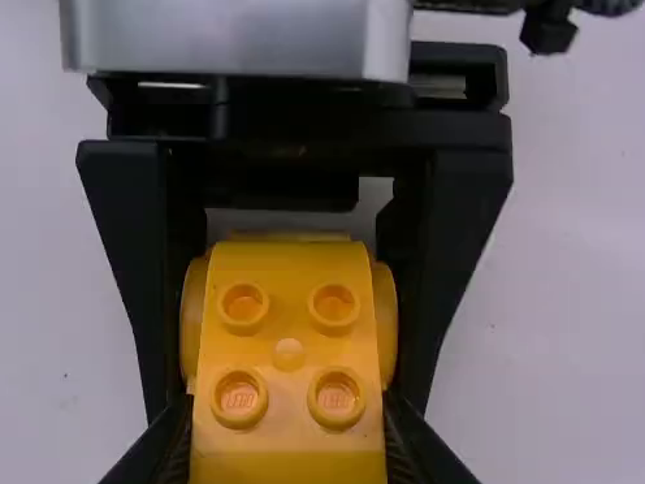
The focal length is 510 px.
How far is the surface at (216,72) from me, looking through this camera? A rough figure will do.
7 centimeters.
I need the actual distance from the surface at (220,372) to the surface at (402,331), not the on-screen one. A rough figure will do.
5 centimeters.
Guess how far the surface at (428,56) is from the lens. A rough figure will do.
12 centimeters.
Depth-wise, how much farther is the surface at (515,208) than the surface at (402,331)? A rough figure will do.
9 centimeters.
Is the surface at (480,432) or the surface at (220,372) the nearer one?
The surface at (220,372).
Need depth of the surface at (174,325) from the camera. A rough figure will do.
11 centimeters.
